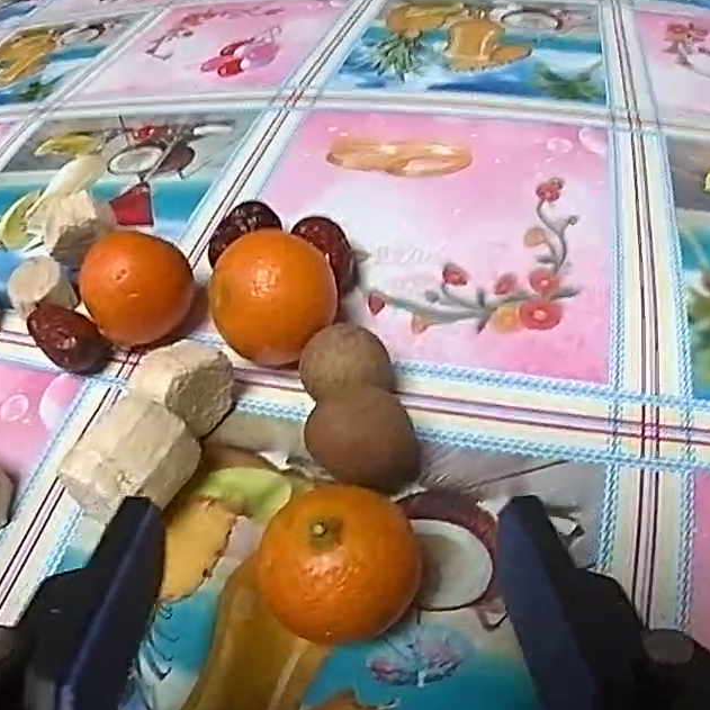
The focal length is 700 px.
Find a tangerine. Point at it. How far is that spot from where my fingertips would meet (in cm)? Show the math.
Where the fingertips would meet: at (331, 529), depth ≈ 12.9 cm
Tangerine: at (338, 562), depth ≈ 11.9 cm
Forward = object depth - fingertip depth = 11.9 - 12.9 = -1.0 cm
Right of the fingertips ≈ 0.1 cm
Down from the fingertips ≈ 0.3 cm
Total distance = sqrt(forward^2 + right^2 + down^2) = sqrt((-1.0)^2 + 0.1^2 + 0.3^2) = 1.0 cm
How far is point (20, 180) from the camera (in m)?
0.285
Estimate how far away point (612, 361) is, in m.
0.171
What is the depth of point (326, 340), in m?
0.165
